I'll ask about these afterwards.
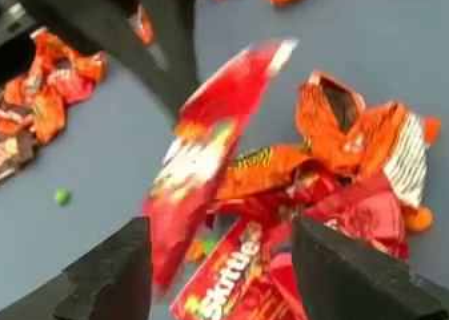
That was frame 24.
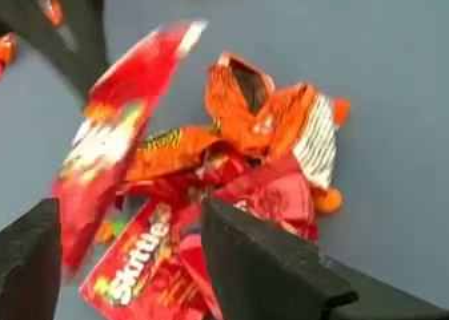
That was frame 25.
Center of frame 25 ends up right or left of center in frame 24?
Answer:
right
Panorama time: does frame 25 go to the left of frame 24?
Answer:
no
